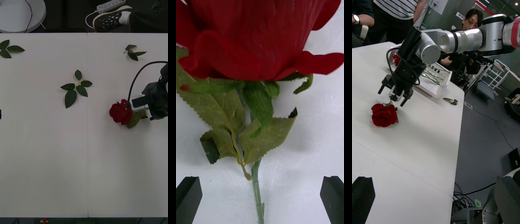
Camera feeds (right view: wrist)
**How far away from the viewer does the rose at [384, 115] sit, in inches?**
Estimated at 18.4 in.

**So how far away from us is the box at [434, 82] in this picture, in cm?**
Approximately 94.2 cm.

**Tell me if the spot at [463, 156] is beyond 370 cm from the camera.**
no

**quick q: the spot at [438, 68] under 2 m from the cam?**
yes

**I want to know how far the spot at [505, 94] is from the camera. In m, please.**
Roughly 5.086 m.

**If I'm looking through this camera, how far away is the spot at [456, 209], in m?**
Depth: 1.080 m.

